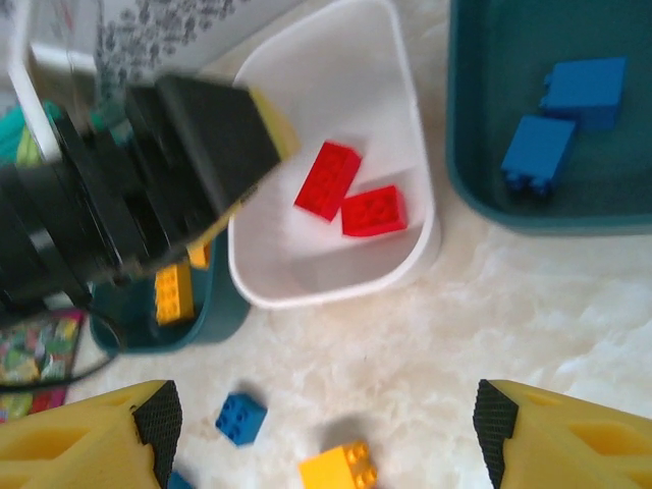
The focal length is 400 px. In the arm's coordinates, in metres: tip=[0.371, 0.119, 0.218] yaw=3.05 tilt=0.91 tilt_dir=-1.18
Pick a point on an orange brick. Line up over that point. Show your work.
Orange brick: at (341, 467)
Where the gripper would land: (488, 387)
Gap right in the image ≈ -0.093 m
Gap up in the image ≈ -0.050 m
Image right, in the arm's axes = (cos(yaw), sin(yaw)) = (cos(3.05), sin(3.05)) = (-0.996, 0.091)
Image up, in the arm's axes = (-sin(yaw), cos(yaw)) = (-0.091, -0.996)
Move = gap right × image right + gap up × image up = -0.093 × (-0.996, 0.091) + (-0.050) × (-0.091, -0.996) = (0.097, 0.041) m
Target = tip + move = (0.371, 0.119) + (0.097, 0.041) = (0.468, 0.160) m
Length of the move = √(0.097² + 0.041²) = 0.105 m
Lined up already (within 0.02 m)? 0.105 ≥ 0.02, so no
